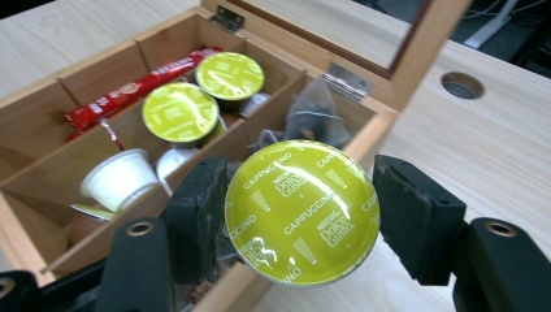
depth at the green-lidded coffee capsule near [302, 211] (cm)	8.6
pixel [465, 199] depth estimate (cm)	24.9
estimated depth of pixel [421, 239] (cm)	7.1
farthest of pixel [532, 172] and pixel [92, 180]	pixel [532, 172]
camera depth of pixel [428, 95] (cm)	32.7
depth reading for pixel [408, 216] (cm)	7.7
pixel [500, 53] distance from lens (cm)	143.4
